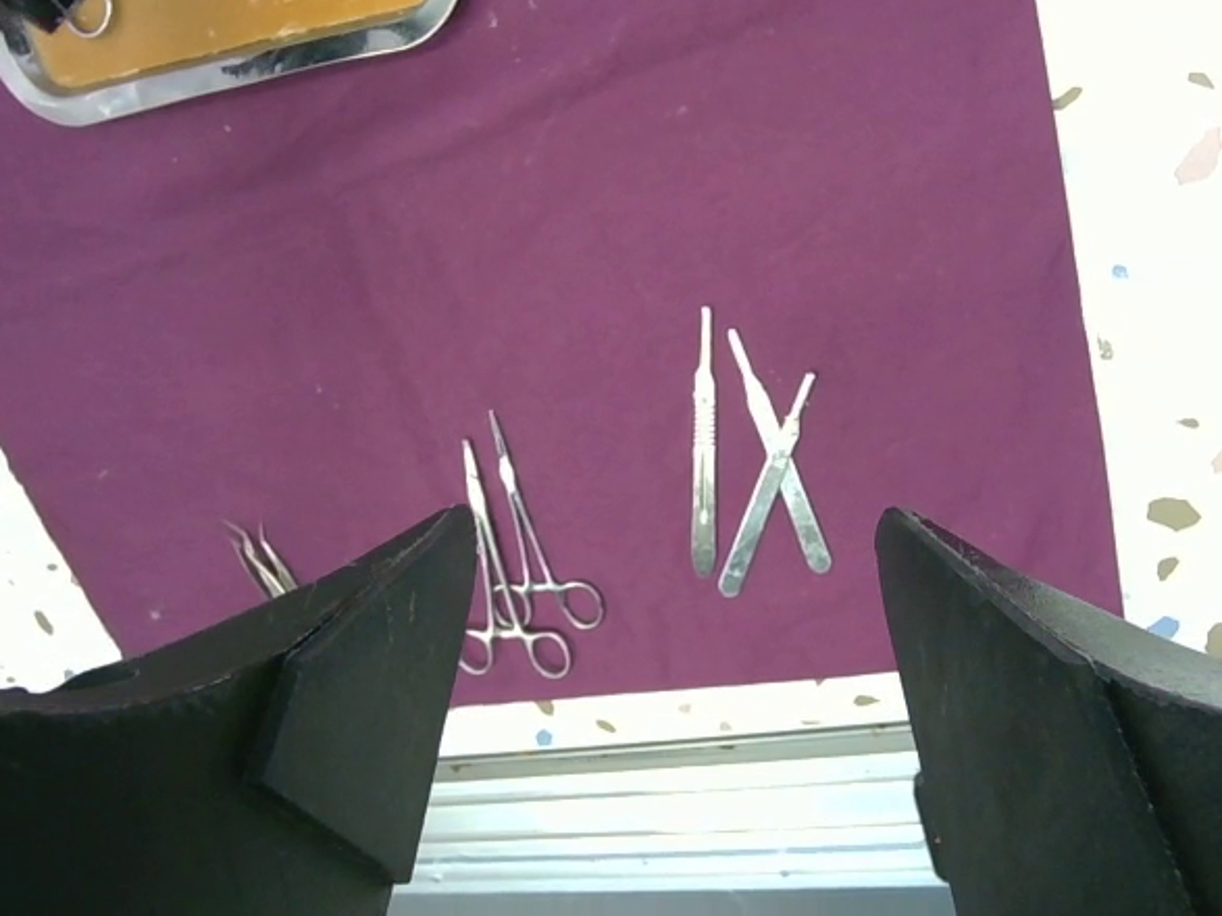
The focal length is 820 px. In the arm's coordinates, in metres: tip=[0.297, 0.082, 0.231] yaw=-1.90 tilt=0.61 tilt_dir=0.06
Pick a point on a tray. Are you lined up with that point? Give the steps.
Tray: at (163, 88)
Going straight down, the gripper lands at: (812, 316)
Error right in the picture ≈ -0.302 m
Error up in the picture ≈ 0.095 m
Picture right, in the arm's axes = (cos(yaw), sin(yaw)) = (cos(-1.90), sin(-1.90)) = (-0.323, -0.946)
Picture up, in the arm's axes = (-sin(yaw), cos(yaw)) = (0.946, -0.323)
Move = error right * picture right + error up * picture up = -0.302 * (-0.323, -0.946) + 0.095 * (0.946, -0.323) = (0.187, 0.255) m
New position = tip + move = (0.297, 0.082) + (0.187, 0.255) = (0.484, 0.337) m
Length of the move = sqrt(0.187^2 + 0.255^2) = 0.316 m
Lined up (within 0.02 m)? 0.316 >= 0.02, so no
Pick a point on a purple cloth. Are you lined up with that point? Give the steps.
Purple cloth: at (275, 290)
Going straight down, the gripper lands at: (812, 316)
Error right in the picture ≈ -0.268 m
Error up in the picture ≈ 0.001 m
Picture right, in the arm's axes = (cos(yaw), sin(yaw)) = (cos(-1.90), sin(-1.90)) = (-0.323, -0.946)
Picture up, in the arm's axes = (-sin(yaw), cos(yaw)) = (0.946, -0.323)
Move = error right * picture right + error up * picture up = -0.268 * (-0.323, -0.946) + 0.001 * (0.946, -0.323) = (0.088, 0.253) m
New position = tip + move = (0.297, 0.082) + (0.088, 0.253) = (0.385, 0.335) m
Length of the move = sqrt(0.088^2 + 0.253^2) = 0.268 m
Lined up (within 0.02 m)? 0.268 >= 0.02, so no
